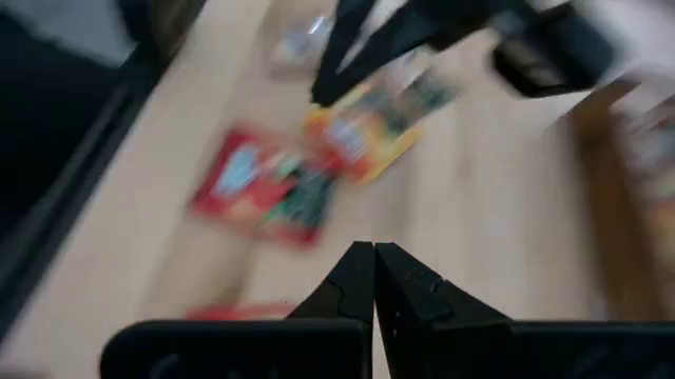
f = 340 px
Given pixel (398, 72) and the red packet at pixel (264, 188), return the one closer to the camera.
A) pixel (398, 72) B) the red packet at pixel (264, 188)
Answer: B
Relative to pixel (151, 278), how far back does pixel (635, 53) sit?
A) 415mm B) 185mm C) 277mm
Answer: C
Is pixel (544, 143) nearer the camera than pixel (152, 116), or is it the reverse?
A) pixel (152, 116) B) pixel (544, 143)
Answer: A
